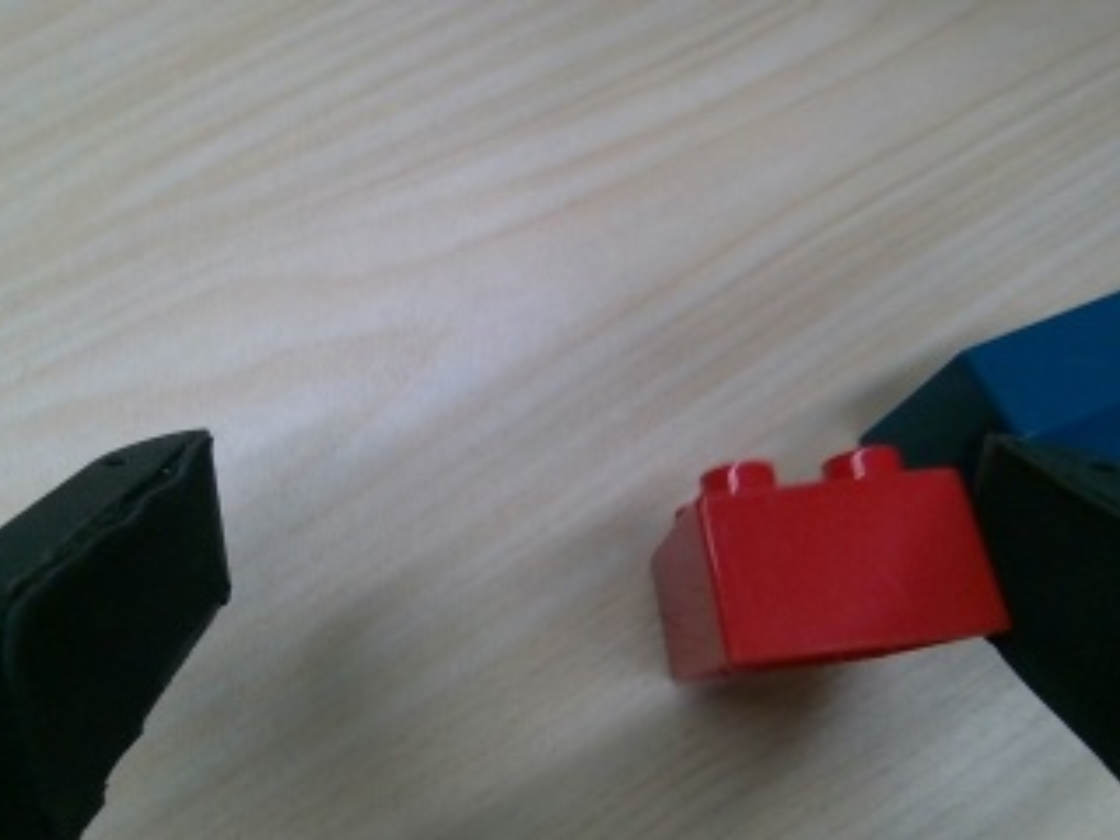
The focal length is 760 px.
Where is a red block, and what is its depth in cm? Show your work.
Position in the image: (834, 568)
Opposite edges: (816, 484), (838, 658)
Size in the image = √((838 − 816)² + (658 − 484)²) = 175 px
True size ≈ 2.0 cm
Distance from the camera = focal length × true size ÷ size in the image = 760 × 2.0 ÷ 175 = 8.7 cm
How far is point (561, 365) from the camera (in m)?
0.129
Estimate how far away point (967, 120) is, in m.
0.150
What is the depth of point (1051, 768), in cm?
10.6
